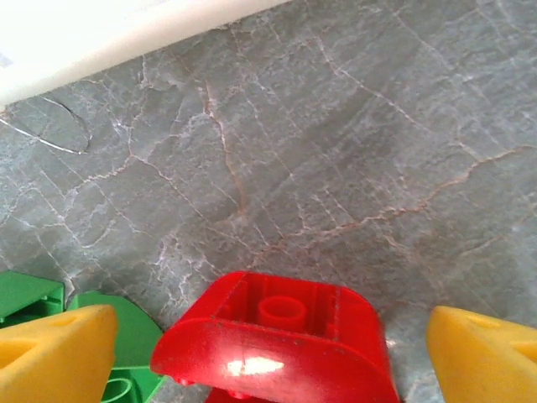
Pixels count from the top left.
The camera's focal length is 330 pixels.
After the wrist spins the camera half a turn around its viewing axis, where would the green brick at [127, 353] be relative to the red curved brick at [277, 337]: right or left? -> Right.
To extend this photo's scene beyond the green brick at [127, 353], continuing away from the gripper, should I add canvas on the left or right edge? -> Left.
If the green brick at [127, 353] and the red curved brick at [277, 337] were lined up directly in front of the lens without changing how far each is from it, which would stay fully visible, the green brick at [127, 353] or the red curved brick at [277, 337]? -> The red curved brick.
